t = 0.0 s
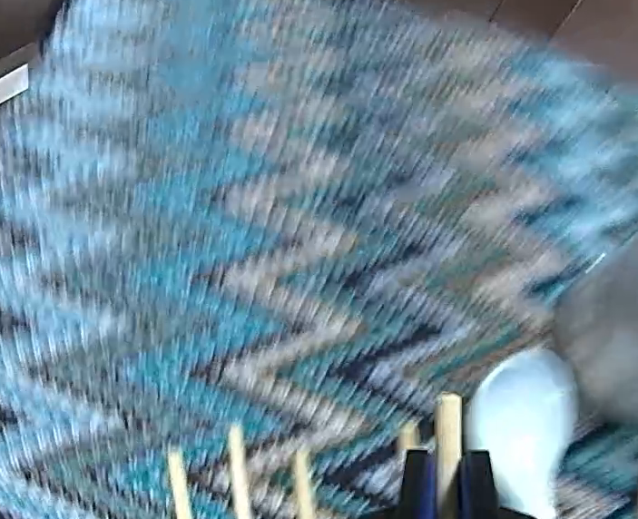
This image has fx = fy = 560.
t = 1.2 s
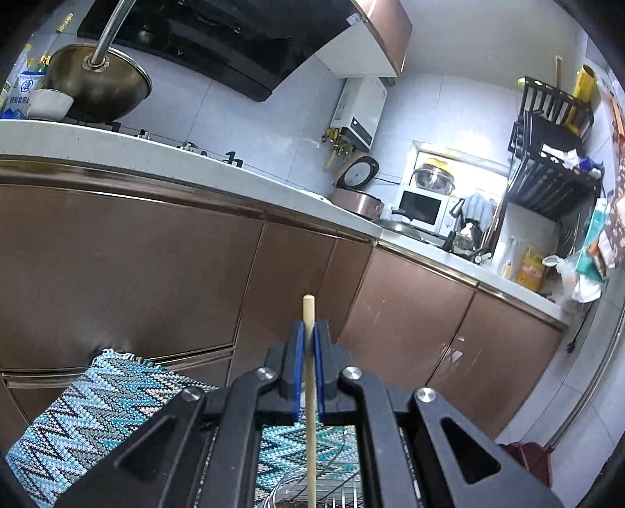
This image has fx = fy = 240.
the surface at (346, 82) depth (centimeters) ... 117.9
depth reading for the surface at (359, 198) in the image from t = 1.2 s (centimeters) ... 131.3
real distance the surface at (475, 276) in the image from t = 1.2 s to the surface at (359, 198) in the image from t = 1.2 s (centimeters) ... 79.2
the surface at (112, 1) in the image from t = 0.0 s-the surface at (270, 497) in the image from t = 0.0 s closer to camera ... surface at (270, 497) in the image from t = 0.0 s
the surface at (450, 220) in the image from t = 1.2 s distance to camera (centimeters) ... 119.6
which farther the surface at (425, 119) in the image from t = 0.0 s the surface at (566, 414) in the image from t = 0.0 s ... surface at (425, 119) in the image from t = 0.0 s
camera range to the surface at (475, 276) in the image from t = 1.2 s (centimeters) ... 72.0
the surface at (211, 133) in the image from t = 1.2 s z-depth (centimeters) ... 81.0
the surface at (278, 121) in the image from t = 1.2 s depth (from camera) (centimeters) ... 102.3
